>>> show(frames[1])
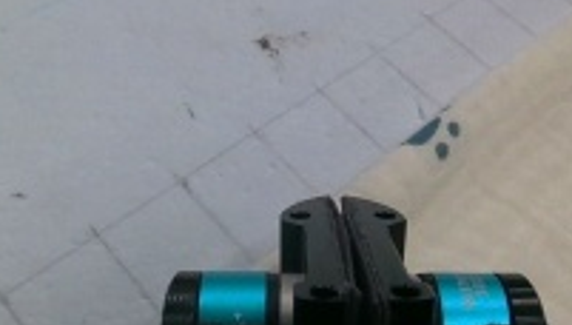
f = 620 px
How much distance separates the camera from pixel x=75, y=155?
Around 125 millimetres
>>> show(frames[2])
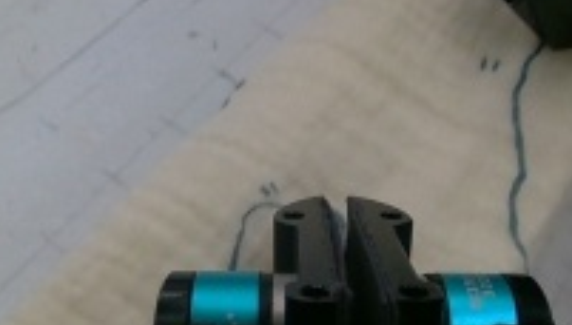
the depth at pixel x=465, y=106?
Around 128 millimetres
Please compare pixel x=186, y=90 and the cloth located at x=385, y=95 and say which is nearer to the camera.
The cloth located at x=385, y=95
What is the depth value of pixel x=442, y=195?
Around 113 millimetres
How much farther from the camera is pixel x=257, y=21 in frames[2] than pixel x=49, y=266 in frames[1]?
59 millimetres
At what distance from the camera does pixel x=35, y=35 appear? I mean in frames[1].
Around 141 millimetres
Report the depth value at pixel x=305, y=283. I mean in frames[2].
Around 76 millimetres
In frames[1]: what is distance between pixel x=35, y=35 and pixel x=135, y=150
Around 39 millimetres
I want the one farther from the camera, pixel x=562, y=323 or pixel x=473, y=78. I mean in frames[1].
Pixel x=473, y=78
